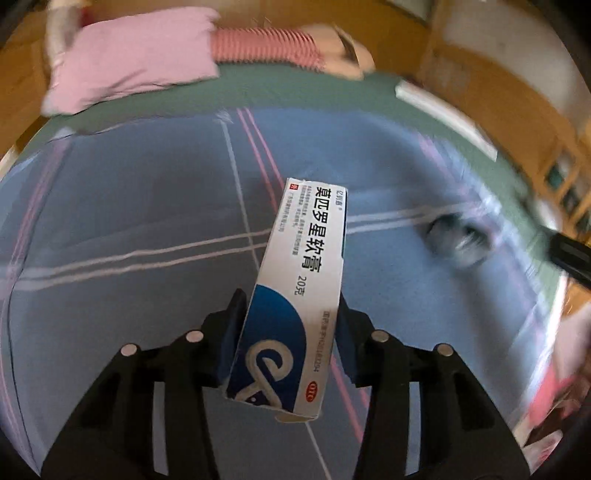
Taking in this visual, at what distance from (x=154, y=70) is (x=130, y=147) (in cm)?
32.3

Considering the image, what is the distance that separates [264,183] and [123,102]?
18.52 inches

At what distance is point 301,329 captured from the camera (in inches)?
3.90

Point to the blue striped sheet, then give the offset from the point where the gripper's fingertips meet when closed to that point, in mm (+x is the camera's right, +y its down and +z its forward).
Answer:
(122, 206), offset (-172, -67, 61)

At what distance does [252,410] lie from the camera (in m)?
0.114

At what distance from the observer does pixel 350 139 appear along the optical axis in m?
0.328

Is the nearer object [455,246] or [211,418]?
[211,418]

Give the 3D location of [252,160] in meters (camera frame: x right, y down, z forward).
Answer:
(-0.040, -0.091, 0.258)

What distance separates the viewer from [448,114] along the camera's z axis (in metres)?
0.727

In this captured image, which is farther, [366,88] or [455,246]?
[366,88]

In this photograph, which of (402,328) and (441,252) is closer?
(402,328)

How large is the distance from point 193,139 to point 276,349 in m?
0.285

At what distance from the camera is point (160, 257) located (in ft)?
0.552

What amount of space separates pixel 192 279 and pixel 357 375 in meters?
0.138

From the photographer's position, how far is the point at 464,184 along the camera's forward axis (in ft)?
1.063

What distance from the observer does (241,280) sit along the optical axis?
16.9cm

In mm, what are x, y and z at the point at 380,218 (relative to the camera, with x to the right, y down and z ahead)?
(102, -21, 231)

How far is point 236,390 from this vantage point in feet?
0.263
